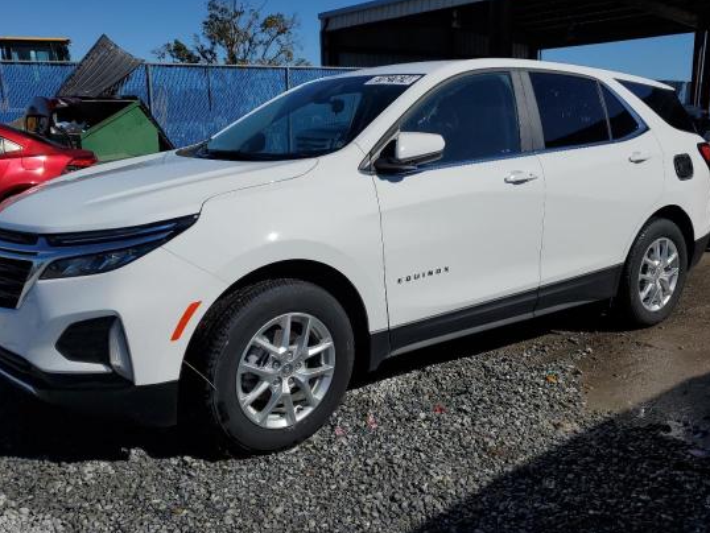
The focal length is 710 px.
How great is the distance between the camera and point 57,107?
10626mm

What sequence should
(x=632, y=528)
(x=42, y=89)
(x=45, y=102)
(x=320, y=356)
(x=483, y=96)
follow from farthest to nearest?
(x=42, y=89) → (x=45, y=102) → (x=483, y=96) → (x=320, y=356) → (x=632, y=528)

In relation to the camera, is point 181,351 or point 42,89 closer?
point 181,351

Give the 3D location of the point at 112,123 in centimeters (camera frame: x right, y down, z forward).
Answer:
(-379, -224, 1116)

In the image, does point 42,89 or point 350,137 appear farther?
point 42,89

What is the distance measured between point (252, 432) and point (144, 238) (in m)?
0.94

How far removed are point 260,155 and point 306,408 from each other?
134 cm

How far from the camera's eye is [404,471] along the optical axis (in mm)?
3011

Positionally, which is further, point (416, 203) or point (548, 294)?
point (548, 294)

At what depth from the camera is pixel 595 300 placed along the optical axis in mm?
4458

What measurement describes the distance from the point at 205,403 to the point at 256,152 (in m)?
1.46

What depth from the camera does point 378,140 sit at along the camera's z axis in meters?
3.41

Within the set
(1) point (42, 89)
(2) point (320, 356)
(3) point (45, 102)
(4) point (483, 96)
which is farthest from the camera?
(1) point (42, 89)

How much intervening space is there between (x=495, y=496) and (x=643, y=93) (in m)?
3.24

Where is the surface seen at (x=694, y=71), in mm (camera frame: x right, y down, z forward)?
(9895, -5662, 20759)

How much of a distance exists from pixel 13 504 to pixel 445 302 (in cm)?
213

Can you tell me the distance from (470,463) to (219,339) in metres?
1.21

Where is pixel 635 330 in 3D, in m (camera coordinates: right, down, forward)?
(1.91, 0.44, 4.82)

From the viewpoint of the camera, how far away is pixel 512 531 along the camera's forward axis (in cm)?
255

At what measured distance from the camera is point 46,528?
2.65 m

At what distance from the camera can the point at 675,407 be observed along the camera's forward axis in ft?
11.8

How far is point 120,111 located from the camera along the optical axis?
1124 centimetres

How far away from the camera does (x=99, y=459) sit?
3.14m
